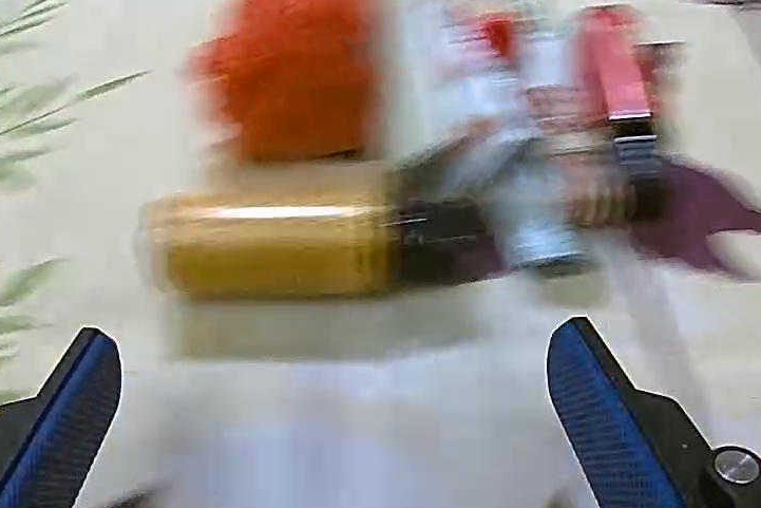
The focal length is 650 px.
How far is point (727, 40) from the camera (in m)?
0.215
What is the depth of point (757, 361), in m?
0.134
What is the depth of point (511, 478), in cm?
12.5
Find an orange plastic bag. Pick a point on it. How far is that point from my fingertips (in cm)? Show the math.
Where the fingertips would meet: at (331, 337), depth ≈ 13.1 cm
Orange plastic bag: at (291, 75), depth ≈ 16.4 cm
Forward = object depth − fingertip depth = 16.4 − 13.1 = 3.3 cm
Right of the fingertips ≈ -1.0 cm
Down from the fingertips ≈ -5.8 cm
Distance = √(forward² + right² + down²) = √(3.3² + (-1.0)² + (-5.8)²) = 6.7 cm
